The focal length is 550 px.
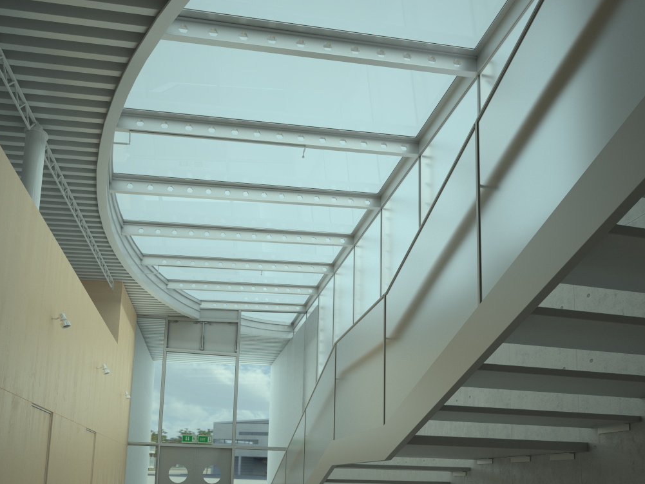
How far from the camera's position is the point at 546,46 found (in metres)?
2.59

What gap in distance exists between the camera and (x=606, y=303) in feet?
13.3

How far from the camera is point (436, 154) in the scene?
796 centimetres

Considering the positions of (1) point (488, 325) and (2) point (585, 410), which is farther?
(2) point (585, 410)

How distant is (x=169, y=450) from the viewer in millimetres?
13880

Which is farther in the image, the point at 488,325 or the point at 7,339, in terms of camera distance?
the point at 7,339

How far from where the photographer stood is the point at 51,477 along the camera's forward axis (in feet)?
21.6

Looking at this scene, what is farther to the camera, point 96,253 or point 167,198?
point 96,253

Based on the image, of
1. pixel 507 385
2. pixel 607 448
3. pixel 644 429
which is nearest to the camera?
pixel 507 385

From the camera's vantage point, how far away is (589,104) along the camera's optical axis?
220 centimetres

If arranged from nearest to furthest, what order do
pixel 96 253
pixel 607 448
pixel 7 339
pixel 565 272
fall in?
1. pixel 565 272
2. pixel 607 448
3. pixel 7 339
4. pixel 96 253

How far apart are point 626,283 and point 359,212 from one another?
835cm

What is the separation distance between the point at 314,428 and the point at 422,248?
3282mm

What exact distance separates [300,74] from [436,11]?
1.66m

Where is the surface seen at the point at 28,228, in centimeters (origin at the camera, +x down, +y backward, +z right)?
(-12, -597, -305)

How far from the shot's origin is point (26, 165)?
678cm

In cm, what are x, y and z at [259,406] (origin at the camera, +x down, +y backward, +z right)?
(449, -1484, -179)

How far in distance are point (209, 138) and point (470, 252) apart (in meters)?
5.67

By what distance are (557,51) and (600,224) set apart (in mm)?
856

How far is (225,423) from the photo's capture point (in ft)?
47.4

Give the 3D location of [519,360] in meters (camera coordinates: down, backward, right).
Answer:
(1.06, -4.97, 1.82)

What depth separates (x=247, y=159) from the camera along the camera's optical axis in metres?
8.94

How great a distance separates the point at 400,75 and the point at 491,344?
5.42m
